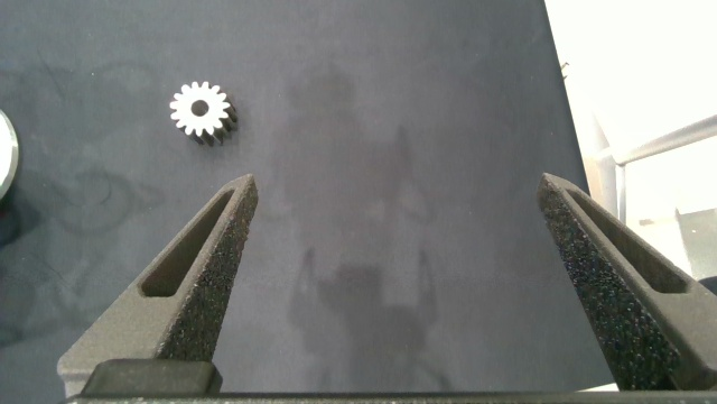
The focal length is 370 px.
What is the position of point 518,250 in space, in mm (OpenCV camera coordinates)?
(149, 47, 351)

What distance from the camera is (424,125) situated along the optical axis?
363mm

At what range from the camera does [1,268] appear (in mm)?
311

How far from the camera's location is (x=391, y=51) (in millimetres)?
372

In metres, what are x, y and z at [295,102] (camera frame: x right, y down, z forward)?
(-0.067, -0.097, 0.355)

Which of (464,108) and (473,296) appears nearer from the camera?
(473,296)

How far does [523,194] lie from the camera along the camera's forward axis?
0.36 meters

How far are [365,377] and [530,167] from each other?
0.26 m

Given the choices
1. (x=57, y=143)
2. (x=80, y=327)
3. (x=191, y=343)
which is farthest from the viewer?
(x=57, y=143)

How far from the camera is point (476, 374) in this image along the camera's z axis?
0.33 m

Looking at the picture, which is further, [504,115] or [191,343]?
[504,115]

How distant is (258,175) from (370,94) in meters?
0.14

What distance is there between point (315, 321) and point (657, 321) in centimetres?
28.6

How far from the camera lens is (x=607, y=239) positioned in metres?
0.09

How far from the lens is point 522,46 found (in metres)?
0.39

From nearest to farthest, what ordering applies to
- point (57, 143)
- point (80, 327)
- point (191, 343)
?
point (191, 343)
point (80, 327)
point (57, 143)

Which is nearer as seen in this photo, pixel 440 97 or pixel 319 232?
pixel 319 232

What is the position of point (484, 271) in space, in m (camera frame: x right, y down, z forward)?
(0.115, 0.065, 0.346)

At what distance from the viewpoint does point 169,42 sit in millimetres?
354

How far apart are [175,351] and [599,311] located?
3.89 inches

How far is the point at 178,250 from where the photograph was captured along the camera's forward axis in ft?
0.29

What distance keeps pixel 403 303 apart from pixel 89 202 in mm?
299

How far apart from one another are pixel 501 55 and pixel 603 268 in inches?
13.81
